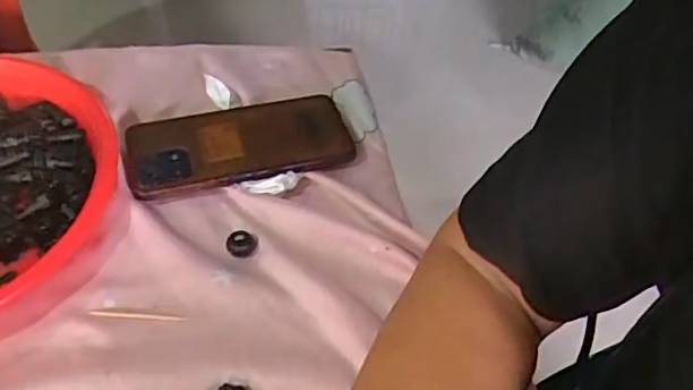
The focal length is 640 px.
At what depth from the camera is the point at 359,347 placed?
0.385 m

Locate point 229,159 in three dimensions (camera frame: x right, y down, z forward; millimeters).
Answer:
(-85, -26, 462)

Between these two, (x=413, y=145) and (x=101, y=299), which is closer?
(x=101, y=299)

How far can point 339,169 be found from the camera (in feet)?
1.572

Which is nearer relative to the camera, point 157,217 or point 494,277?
point 494,277

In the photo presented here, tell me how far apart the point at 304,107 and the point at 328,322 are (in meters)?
0.195

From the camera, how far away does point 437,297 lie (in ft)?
1.100

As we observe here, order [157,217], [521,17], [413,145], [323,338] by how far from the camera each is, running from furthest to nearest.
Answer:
[413,145] > [521,17] > [157,217] > [323,338]

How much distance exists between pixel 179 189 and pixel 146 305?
0.299ft

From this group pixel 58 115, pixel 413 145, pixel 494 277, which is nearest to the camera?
pixel 494 277

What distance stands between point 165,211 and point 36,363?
13.0 cm

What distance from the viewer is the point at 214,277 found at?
1.342 ft

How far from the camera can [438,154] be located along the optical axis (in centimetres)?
172.1

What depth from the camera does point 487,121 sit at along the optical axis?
174.5 cm

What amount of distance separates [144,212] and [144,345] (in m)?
0.101

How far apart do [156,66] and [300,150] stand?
0.557ft

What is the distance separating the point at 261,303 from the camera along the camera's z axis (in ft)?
1.315

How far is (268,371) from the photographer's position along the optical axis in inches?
14.65

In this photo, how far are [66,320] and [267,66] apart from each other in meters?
0.276

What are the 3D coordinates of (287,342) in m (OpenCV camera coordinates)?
(-0.036, 0.090, 0.386)

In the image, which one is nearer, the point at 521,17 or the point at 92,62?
the point at 92,62

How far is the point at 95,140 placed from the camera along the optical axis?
473 millimetres

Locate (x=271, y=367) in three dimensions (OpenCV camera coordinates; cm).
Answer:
(-4.4, 10.1, 37.4)
